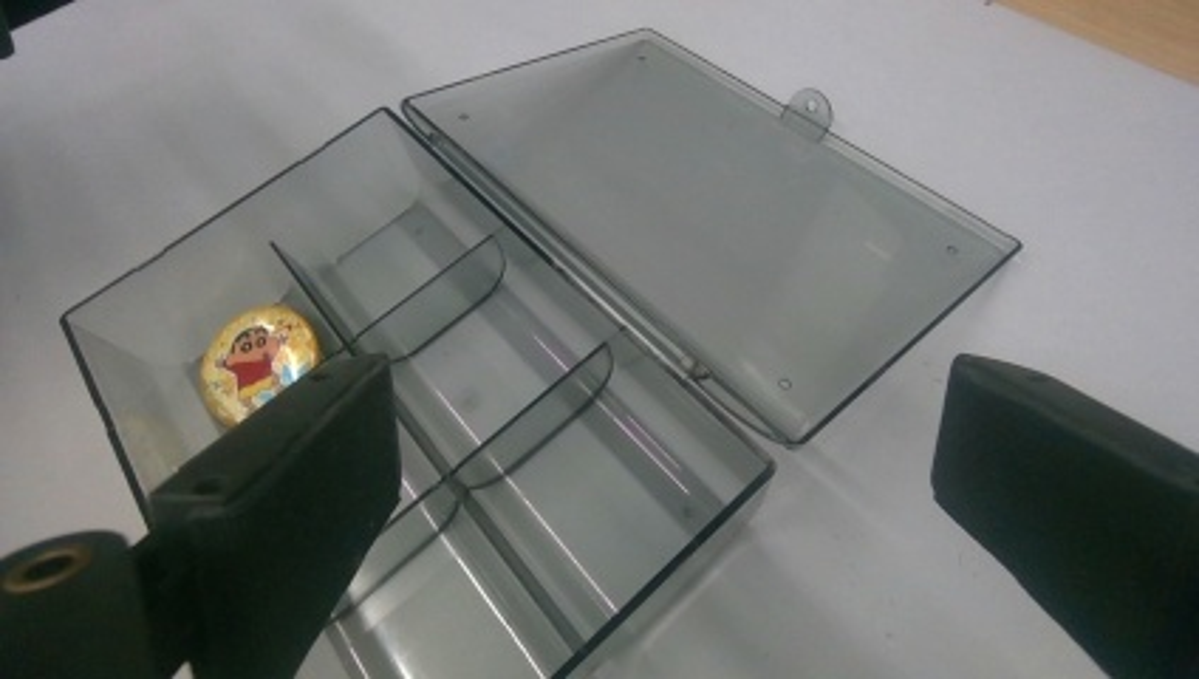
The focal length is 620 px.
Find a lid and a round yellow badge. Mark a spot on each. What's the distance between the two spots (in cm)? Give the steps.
Lid: at (759, 247), depth ≈ 22.0 cm
Round yellow badge: at (264, 352), depth ≈ 21.1 cm
Gap across the image ≈ 17.7 cm
Depth gap = 22.0 - 21.1 = 0.9 cm
Distance = sqrt(gap across the image^2 + depth gap^2) = sqrt(17.7^2 + 0.9^2) = 17.7 cm
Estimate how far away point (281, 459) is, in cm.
6.3
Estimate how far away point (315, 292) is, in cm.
22.4
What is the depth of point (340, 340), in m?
0.217
